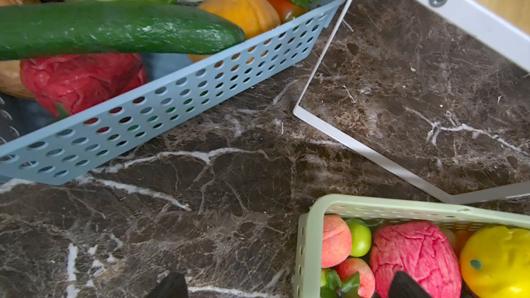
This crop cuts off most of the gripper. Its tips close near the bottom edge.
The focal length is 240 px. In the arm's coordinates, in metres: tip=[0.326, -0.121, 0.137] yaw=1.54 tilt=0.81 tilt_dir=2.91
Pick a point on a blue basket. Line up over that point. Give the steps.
Blue basket: pixel (129, 118)
Going straight down, the gripper lands at: (253, 260)
Error right in the picture ≈ -0.098 m
Error up in the picture ≈ 0.095 m
Picture right, in the arm's axes = (cos(yaw), sin(yaw)) = (cos(1.54), sin(1.54)) = (0.031, 1.000)
Picture up, in the arm's axes = (-sin(yaw), cos(yaw)) = (-1.000, 0.031)
Move = error right * picture right + error up * picture up = -0.098 * (0.031, 1.000) + 0.095 * (-1.000, 0.031) = (-0.098, -0.095) m
Goal = tip + move = (0.326, -0.121) + (-0.098, -0.095) = (0.228, -0.216) m
Length of the move = sqrt((-0.098)^2 + (-0.095)^2) = 0.136 m
Lined up already (within 0.02 m)? 0.136 >= 0.02, so no
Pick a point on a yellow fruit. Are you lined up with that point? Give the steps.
Yellow fruit: pixel (240, 5)
Going straight down, the gripper lands at: (253, 260)
Error right in the picture ≈ -0.026 m
Error up in the picture ≈ 0.181 m
Picture right, in the arm's axes = (cos(yaw), sin(yaw)) = (cos(1.54), sin(1.54)) = (0.031, 1.000)
Picture up, in the arm's axes = (-sin(yaw), cos(yaw)) = (-1.000, 0.031)
Move = error right * picture right + error up * picture up = -0.026 * (0.031, 1.000) + 0.181 * (-1.000, 0.031) = (-0.182, -0.020) m
Goal = tip + move = (0.326, -0.121) + (-0.182, -0.020) = (0.144, -0.141) m
Length of the move = sqrt((-0.182)^2 + (-0.020)^2) = 0.183 m
Lined up (within 0.02 m)? 0.183 >= 0.02, so no
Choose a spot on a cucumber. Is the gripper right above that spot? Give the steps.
Cucumber: pixel (16, 32)
Going straight down, the gripper lands at: (253, 260)
Error right in the picture ≈ -0.152 m
Error up in the picture ≈ 0.125 m
Picture right, in the arm's axes = (cos(yaw), sin(yaw)) = (cos(1.54), sin(1.54)) = (0.031, 1.000)
Picture up, in the arm's axes = (-sin(yaw), cos(yaw)) = (-1.000, 0.031)
Move = error right * picture right + error up * picture up = -0.152 * (0.031, 1.000) + 0.125 * (-1.000, 0.031) = (-0.130, -0.148) m
Goal = tip + move = (0.326, -0.121) + (-0.130, -0.148) = (0.196, -0.269) m
Length of the move = sqrt((-0.130)^2 + (-0.148)^2) = 0.197 m
Lined up (within 0.02 m)? 0.197 >= 0.02, so no
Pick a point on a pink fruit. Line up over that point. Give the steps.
Pink fruit: pixel (410, 247)
Going straight down, the gripper lands at: (253, 260)
Error right in the picture ≈ 0.114 m
Error up in the picture ≈ 0.011 m
Picture right, in the arm's axes = (cos(yaw), sin(yaw)) = (cos(1.54), sin(1.54)) = (0.031, 1.000)
Picture up, in the arm's axes = (-sin(yaw), cos(yaw)) = (-1.000, 0.031)
Move = error right * picture right + error up * picture up = 0.114 * (0.031, 1.000) + 0.011 * (-1.000, 0.031) = (-0.007, 0.114) m
Goal = tip + move = (0.326, -0.121) + (-0.007, 0.114) = (0.319, -0.007) m
Length of the move = sqrt((-0.007)^2 + 0.114^2) = 0.114 m
Lined up already (within 0.02 m)? 0.114 >= 0.02, so no
